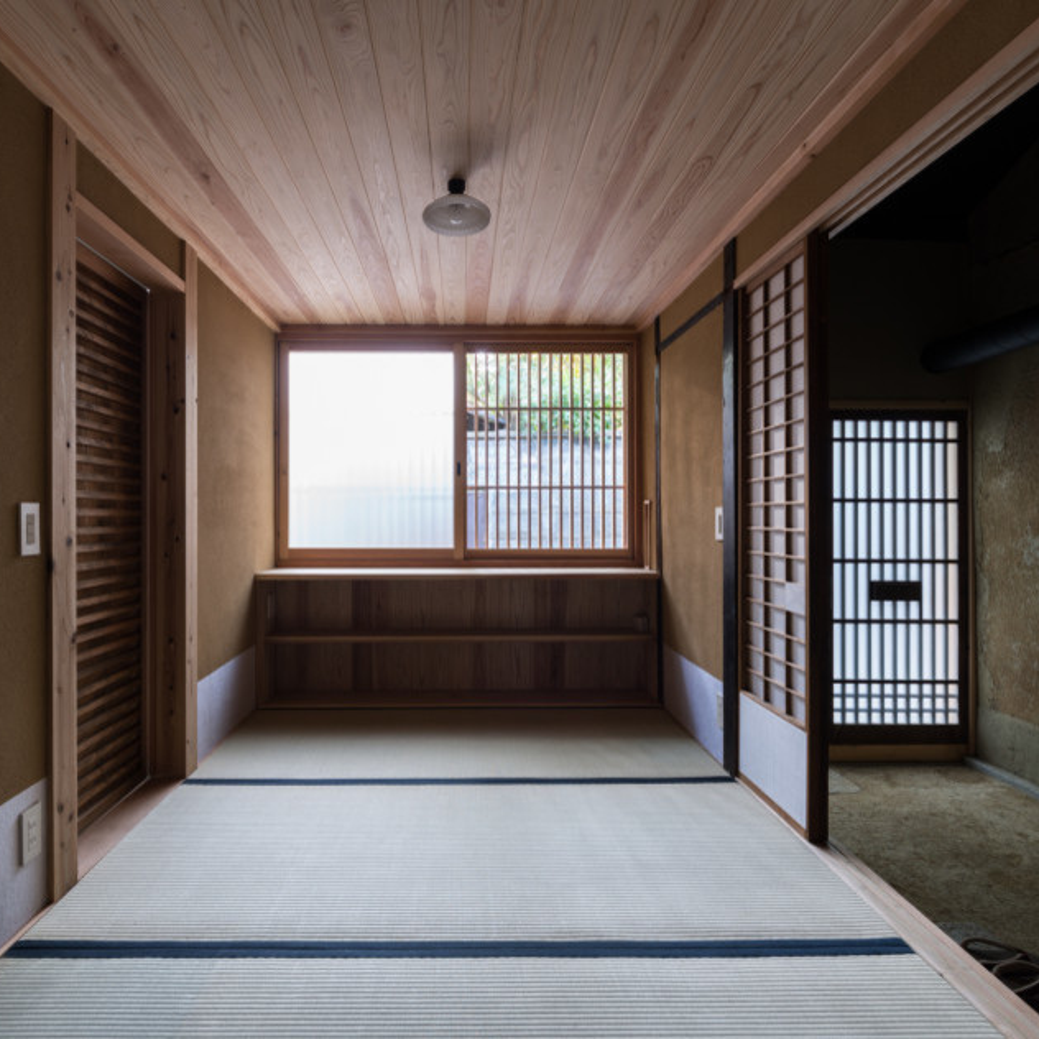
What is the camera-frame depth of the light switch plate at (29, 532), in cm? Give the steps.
Edge pixels: (29, 502), (29, 557)
True span across the line of sight ≈ 15.8 cm
Apparent span = 557 - 502 = 55 px
Focal length ≈ 640 px
Depth = focal length · true span / apparent span = 640 · 15.8 / 55 = 183.9 cm
